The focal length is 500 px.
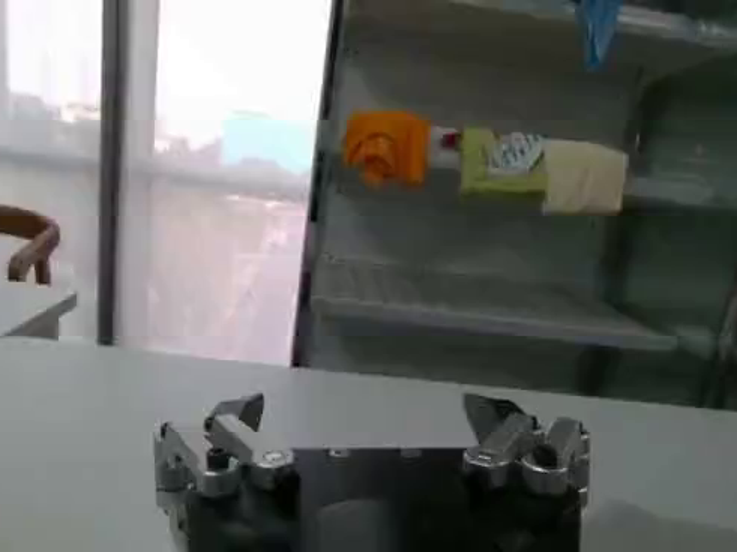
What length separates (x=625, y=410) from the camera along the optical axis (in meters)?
0.64

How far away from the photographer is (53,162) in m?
1.63

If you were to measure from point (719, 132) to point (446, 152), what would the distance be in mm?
667

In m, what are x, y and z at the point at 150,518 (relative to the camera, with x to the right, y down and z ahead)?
(-0.151, 0.168, 0.329)

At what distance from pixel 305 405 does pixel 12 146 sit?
1688 mm

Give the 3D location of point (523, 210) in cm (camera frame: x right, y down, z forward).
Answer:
(46.5, -19.7, 153.6)

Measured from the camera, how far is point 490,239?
5.080 ft

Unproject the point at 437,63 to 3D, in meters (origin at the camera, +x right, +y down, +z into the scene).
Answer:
(0.196, -0.612, 1.448)

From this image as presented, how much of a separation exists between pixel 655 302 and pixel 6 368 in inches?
56.65

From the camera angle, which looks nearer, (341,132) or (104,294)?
(341,132)

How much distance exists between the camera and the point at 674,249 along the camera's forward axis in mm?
1324

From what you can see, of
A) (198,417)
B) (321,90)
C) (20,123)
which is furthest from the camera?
(20,123)

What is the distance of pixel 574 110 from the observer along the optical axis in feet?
4.97

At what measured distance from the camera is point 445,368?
1.59 m

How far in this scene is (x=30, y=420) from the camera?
411 mm

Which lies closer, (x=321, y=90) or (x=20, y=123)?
(x=321, y=90)

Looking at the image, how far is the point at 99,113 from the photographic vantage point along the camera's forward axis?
1.59 metres

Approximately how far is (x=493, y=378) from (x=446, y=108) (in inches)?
33.40

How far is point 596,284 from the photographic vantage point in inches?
62.89

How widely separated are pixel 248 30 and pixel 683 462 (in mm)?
1585

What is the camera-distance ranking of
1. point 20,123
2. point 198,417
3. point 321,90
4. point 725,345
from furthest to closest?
1. point 20,123
2. point 321,90
3. point 725,345
4. point 198,417

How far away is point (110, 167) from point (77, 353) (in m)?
1.28

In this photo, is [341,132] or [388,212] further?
[388,212]
